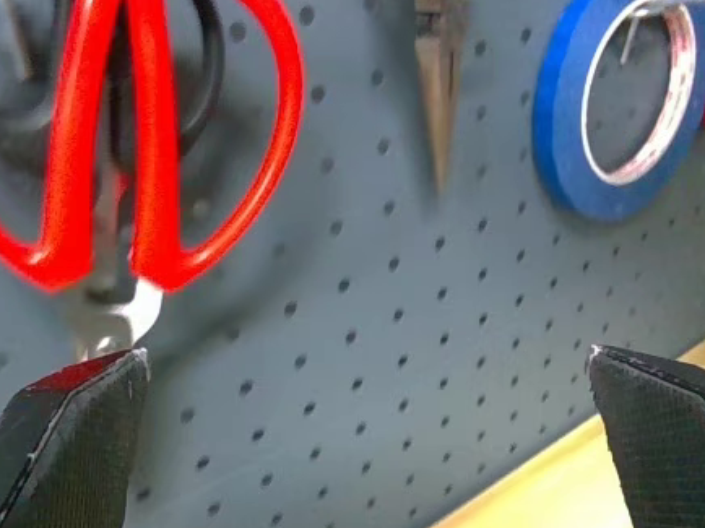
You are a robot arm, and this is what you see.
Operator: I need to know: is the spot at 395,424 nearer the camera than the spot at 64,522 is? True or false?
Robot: False.
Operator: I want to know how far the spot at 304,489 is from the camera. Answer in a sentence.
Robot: It's about 28.8 cm away.
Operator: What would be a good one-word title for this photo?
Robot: Pegboard
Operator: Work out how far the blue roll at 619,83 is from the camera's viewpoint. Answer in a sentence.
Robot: Its depth is about 30.2 cm.
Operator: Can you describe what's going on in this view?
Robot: A grey board with rows of small holes fills most of the view, with red-handled scissors, a roll of blue tape and a pointed metal tool hanging on it. Two dark, textured gripper fingers reach in from the lower left and right edges. A pale yellow surface shows at the lower right.
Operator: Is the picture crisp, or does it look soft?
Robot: It looks rather soft, with some blur and smudgy detail across the image.
